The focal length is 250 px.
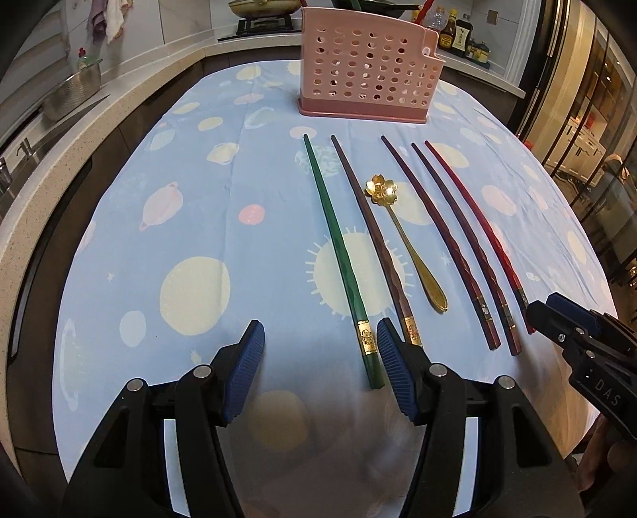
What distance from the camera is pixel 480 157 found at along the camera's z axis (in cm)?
25.7

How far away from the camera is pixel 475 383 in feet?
0.225

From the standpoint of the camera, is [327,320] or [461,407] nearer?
[461,407]

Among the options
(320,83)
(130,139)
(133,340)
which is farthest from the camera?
(130,139)

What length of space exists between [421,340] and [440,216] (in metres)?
0.107

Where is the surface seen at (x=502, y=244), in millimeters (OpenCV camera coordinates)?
(168, -13, 179)

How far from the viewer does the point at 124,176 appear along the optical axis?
0.204 m

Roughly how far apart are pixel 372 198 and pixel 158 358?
0.192 meters

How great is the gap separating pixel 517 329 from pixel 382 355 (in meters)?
0.122

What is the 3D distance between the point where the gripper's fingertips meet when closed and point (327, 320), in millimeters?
9

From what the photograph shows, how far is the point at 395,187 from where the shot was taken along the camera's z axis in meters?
0.189

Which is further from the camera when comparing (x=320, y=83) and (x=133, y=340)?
(x=320, y=83)

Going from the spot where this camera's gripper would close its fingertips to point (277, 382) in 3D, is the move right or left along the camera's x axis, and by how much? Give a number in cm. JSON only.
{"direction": "left", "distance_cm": 2.2}

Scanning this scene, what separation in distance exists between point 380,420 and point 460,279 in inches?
4.37

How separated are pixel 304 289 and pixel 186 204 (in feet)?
0.408

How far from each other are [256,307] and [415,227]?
0.130 metres

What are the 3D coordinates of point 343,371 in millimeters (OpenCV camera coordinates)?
(13, 61, 123)

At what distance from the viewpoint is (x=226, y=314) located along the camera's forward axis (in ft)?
0.444

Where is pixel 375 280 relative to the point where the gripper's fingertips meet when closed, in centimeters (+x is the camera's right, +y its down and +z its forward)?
(3.6, -2.1, 2.3)

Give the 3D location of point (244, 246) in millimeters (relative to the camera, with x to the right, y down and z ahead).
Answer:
(-51, -8, 162)

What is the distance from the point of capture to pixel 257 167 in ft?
0.675

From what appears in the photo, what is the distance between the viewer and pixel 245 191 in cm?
18.9

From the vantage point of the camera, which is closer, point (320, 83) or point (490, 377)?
point (490, 377)

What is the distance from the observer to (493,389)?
2.41 inches

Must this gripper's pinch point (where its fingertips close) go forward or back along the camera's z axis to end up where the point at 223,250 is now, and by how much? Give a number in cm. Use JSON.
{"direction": "forward", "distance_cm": 2.8}

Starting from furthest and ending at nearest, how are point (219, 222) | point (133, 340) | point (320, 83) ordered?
1. point (320, 83)
2. point (219, 222)
3. point (133, 340)

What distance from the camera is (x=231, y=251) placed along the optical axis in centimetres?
15.9
